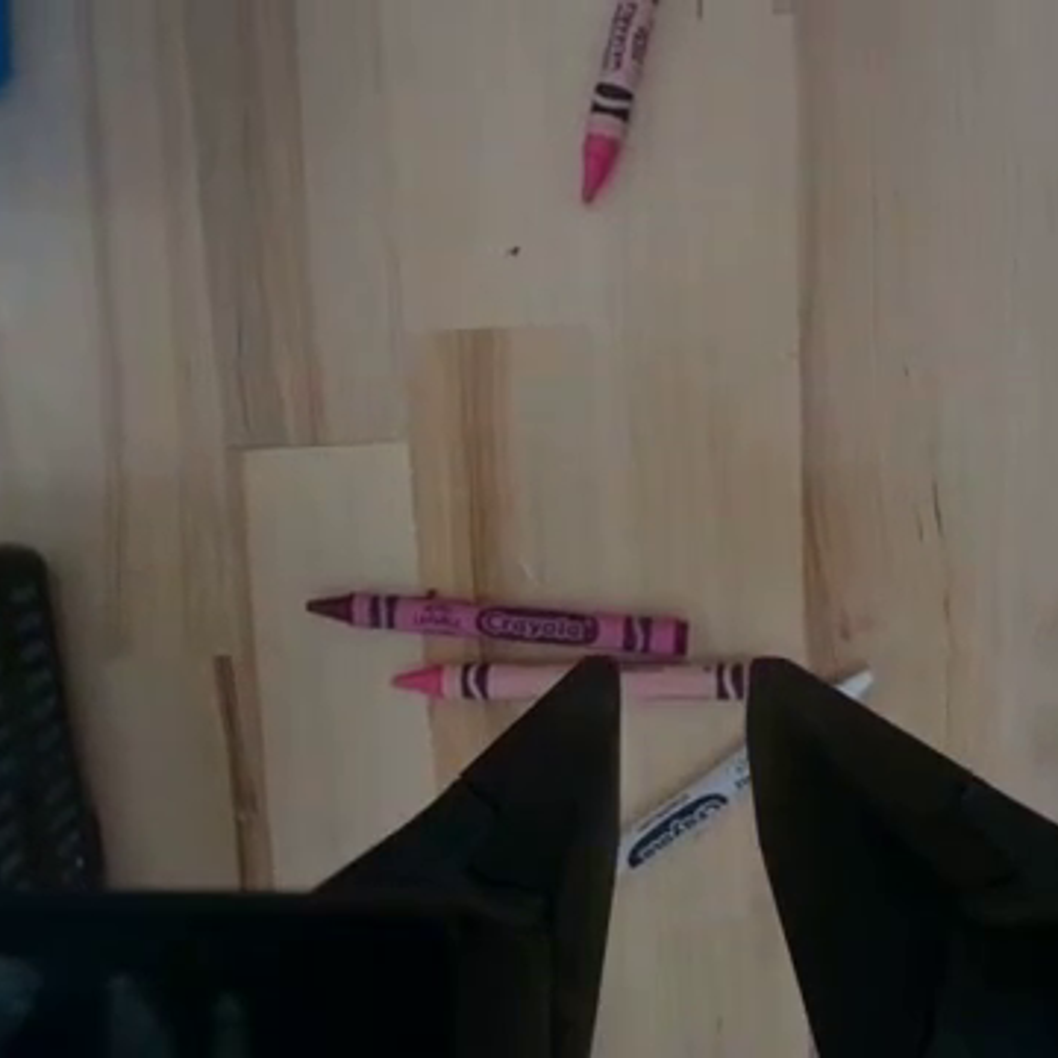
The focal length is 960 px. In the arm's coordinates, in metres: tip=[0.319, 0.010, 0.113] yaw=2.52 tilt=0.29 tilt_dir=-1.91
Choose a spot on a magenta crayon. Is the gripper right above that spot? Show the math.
Magenta crayon: pixel (612, 633)
Where the gripper would land: (701, 583)
Offset right in the image ≈ -0.021 m
Offset up in the image ≈ -0.012 m
Image right, in the arm's axes = (cos(yaw), sin(yaw)) = (cos(2.52), sin(2.52)) = (-0.813, 0.582)
Image up, in the arm's axes = (-sin(yaw), cos(yaw)) = (-0.582, -0.813)
Move = offset right × image right + offset up × image up = -0.021 × (-0.813, 0.582) + (-0.012) × (-0.582, -0.813) = (0.024, -0.002) m
Goal = tip + move = (0.319, 0.010) + (0.024, -0.002) = (0.343, 0.008) m
Length of the move = √(0.024² + (-0.002)²) = 0.024 m
Lined up (within 0.02 m)? 0.024 ≥ 0.02, so no
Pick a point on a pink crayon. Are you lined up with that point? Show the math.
Pink crayon: pixel (448, 680)
Where the gripper would land: (701, 583)
Offset right in the image ≈ -0.061 m
Offset up in the image ≈ -0.024 m
Image right, in the arm's axes = (cos(yaw), sin(yaw)) = (cos(2.52), sin(2.52)) = (-0.813, 0.582)
Image up, in the arm's axes = (-sin(yaw), cos(yaw)) = (-0.582, -0.813)
Move = offset right × image right + offset up × image up = -0.061 × (-0.813, 0.582) + (-0.024) × (-0.582, -0.813) = (0.064, -0.016) m
Goal = tip + move = (0.319, 0.010) + (0.064, -0.016) = (0.383, -0.006) m
Length of the move = √(0.064² + (-0.016)²) = 0.066 m
Lined up (within 0.02 m)? 0.066 ≥ 0.02, so no
